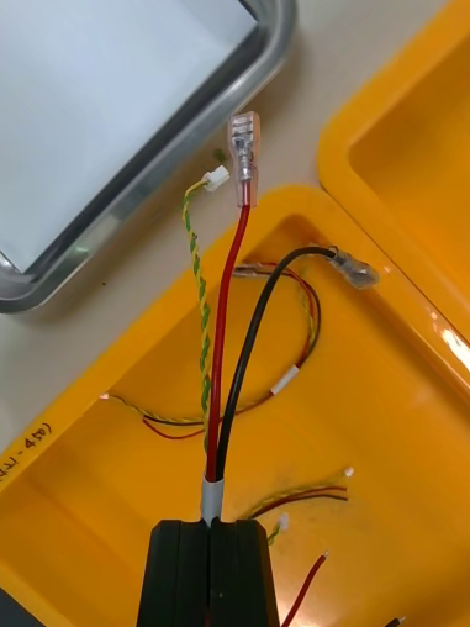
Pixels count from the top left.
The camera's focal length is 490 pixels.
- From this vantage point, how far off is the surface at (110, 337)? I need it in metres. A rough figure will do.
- 0.33 metres
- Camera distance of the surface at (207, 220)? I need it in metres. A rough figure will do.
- 0.30 metres
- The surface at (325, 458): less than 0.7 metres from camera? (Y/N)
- Y
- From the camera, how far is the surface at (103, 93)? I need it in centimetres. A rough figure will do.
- 28 centimetres
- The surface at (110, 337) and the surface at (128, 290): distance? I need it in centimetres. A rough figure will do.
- 4 centimetres
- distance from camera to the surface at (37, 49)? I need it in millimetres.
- 277 millimetres
